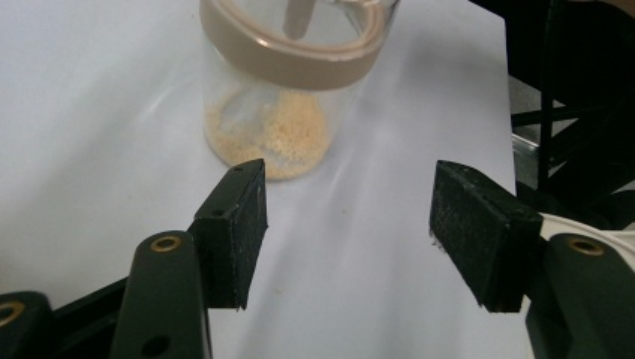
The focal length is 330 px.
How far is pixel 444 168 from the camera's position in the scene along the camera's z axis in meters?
0.095

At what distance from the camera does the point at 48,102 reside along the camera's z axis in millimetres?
179

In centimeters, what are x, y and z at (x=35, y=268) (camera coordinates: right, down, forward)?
(-12.3, 3.9, 14.0)

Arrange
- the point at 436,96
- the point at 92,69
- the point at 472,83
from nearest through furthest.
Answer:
1. the point at 92,69
2. the point at 436,96
3. the point at 472,83

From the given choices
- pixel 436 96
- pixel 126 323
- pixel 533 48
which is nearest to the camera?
pixel 126 323

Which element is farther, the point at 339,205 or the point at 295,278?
the point at 339,205

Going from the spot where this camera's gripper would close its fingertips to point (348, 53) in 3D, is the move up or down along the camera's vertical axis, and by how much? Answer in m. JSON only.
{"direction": "up", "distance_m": 0.050}

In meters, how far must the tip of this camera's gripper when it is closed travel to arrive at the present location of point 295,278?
0.078

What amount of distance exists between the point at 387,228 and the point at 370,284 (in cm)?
3.7

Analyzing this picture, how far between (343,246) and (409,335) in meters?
0.058

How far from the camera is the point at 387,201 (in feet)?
0.683

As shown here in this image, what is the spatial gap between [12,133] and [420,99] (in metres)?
0.263

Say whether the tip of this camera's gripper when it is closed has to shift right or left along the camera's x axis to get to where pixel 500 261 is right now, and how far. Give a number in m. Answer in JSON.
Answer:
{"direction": "right", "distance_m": 0.031}

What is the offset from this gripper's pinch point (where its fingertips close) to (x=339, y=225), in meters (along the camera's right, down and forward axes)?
(0.003, 0.025, 0.079)

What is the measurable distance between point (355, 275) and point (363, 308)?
0.057 feet

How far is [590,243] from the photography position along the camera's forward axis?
0.225 feet

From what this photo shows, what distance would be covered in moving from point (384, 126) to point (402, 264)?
4.01 inches

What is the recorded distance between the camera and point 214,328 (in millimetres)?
147

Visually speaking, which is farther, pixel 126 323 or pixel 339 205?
pixel 339 205

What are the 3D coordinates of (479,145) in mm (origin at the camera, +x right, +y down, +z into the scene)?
(130, -27, 258)

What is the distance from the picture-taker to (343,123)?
0.753ft

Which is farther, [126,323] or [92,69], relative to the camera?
[92,69]

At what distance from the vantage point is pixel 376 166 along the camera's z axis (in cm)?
21.9

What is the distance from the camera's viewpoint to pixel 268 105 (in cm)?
13.6

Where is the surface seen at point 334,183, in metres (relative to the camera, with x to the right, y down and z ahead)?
(0.011, 0.002, 0.204)

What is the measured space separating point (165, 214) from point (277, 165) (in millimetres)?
63

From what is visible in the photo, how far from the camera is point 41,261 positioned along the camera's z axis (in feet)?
0.466
